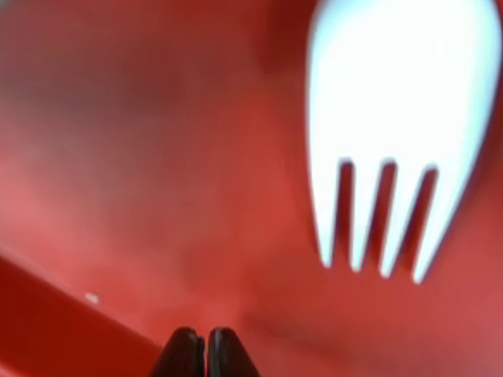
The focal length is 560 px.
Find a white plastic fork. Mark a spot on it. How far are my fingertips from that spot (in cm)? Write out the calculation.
Where the fingertips would meet: at (201, 353), depth ≈ 9.5 cm
White plastic fork: at (405, 52), depth ≈ 8.5 cm
Ahead = object depth - fingertip depth = 8.5 - 9.5 = -1.0 cm
Right of the fingertips ≈ 3.1 cm
Down from the fingertips ≈ -4.9 cm
Straight-line distance = √(ahead² + right² + down²) = √((-1.0)² + 3.1² + (-4.9)²) = 5.9 cm
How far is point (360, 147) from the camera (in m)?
0.091
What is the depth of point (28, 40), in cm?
10.3
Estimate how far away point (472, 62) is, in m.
0.084
